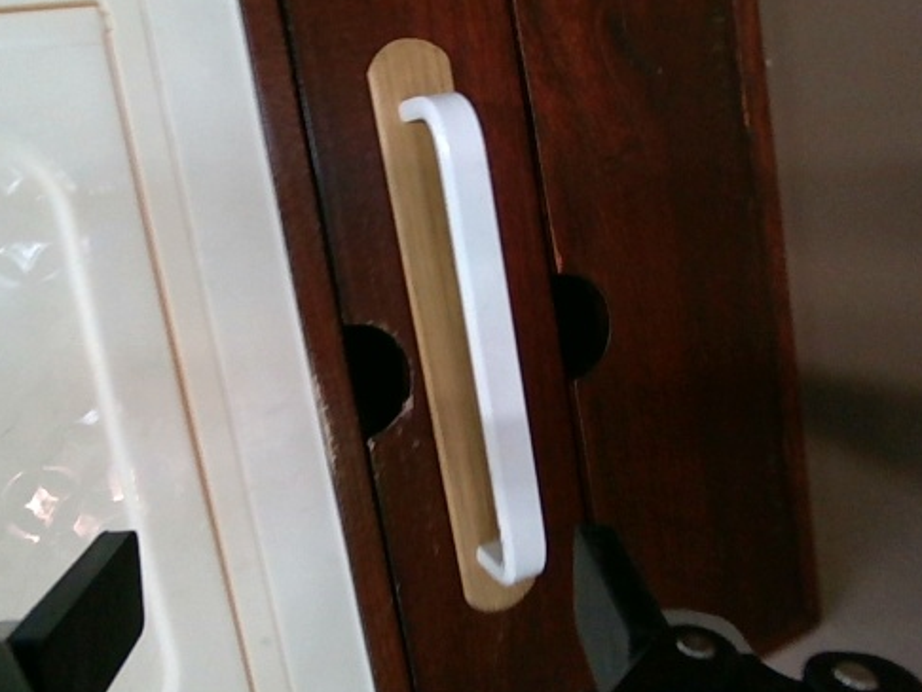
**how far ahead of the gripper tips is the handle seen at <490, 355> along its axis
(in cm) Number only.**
7.0

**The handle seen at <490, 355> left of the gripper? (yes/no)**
No

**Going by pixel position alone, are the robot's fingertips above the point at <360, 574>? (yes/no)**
Yes

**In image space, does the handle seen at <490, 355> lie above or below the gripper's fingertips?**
Above

